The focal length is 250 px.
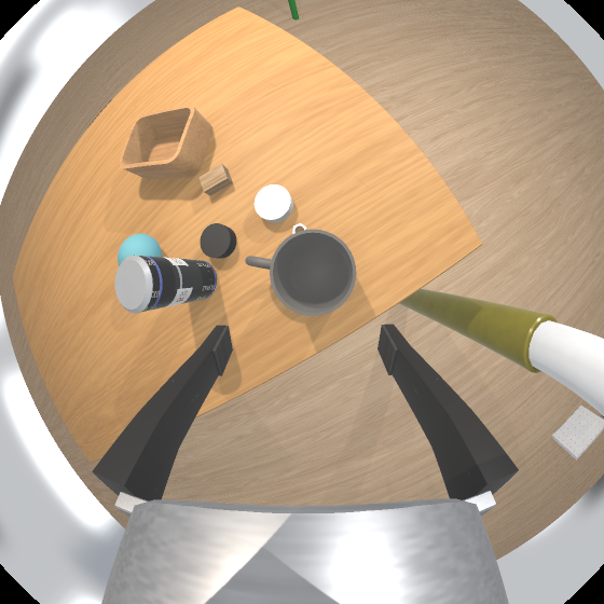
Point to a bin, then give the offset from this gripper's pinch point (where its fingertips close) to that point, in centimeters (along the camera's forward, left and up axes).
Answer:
(163, 143), offset (17.2, 22.7, 27.6)

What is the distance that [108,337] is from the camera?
0.360m

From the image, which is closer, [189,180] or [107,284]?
[189,180]

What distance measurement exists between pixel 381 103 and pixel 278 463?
7.361ft

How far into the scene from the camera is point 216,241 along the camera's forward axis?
0.945 feet

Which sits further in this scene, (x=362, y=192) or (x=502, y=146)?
(x=502, y=146)

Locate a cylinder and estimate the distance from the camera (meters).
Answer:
(218, 241), 0.288 meters

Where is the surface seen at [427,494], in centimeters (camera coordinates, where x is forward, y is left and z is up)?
(123.7, -89.5, -137.2)

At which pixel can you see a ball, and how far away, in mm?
(138, 247), 266 mm

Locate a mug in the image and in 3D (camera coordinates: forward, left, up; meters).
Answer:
(311,272), at (0.292, -0.011, 0.035)

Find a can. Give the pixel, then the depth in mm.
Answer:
(162,282), 200 mm

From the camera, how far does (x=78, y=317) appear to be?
37.2 cm

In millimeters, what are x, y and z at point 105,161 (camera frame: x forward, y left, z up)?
(327, 391, 279)

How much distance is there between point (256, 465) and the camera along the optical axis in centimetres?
137.6

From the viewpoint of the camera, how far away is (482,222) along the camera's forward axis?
1034 mm

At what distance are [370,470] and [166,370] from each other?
147.3cm

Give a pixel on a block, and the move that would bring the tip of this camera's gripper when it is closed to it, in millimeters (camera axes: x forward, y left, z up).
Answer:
(216, 179), offset (150, 112, 177)

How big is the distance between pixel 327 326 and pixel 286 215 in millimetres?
142

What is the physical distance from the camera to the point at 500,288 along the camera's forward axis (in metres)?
1.053

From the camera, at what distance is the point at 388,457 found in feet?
4.079

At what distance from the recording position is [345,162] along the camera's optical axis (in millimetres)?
275

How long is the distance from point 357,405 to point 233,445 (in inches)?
33.21

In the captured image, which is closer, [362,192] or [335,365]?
[362,192]
